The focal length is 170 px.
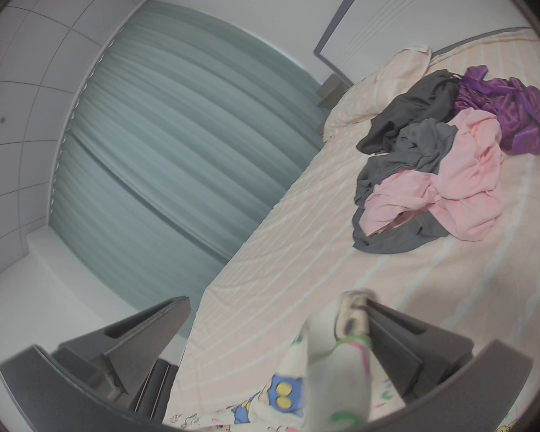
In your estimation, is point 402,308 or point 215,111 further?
point 215,111

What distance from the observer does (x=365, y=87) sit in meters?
0.61

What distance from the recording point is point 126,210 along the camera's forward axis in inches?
51.33

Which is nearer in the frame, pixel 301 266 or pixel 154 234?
pixel 301 266

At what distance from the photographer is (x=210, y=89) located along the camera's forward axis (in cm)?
109.9

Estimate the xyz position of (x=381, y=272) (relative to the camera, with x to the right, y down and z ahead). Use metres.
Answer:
(0.191, 0.095, 0.246)

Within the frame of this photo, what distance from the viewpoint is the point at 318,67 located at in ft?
3.24

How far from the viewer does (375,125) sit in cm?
33.3

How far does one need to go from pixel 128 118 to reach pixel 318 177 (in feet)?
5.62

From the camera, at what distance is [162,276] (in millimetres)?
1522

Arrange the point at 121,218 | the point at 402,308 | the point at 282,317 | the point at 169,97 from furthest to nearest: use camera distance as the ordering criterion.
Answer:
the point at 121,218
the point at 169,97
the point at 282,317
the point at 402,308

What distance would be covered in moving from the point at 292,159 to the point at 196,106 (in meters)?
0.92

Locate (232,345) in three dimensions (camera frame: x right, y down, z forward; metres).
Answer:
(-0.119, 0.426, 0.453)

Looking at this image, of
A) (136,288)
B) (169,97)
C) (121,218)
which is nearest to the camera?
(169,97)

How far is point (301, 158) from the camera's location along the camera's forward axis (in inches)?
51.57

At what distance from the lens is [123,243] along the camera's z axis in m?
1.39

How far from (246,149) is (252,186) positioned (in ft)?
1.02

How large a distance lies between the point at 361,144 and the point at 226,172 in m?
1.12

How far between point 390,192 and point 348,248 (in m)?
0.16

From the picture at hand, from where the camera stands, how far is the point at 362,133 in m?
0.60

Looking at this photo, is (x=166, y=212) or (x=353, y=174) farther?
(x=166, y=212)

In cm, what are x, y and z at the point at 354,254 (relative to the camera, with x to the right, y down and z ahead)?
(17.8, 8.0, 32.3)

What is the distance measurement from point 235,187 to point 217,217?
30.9 centimetres
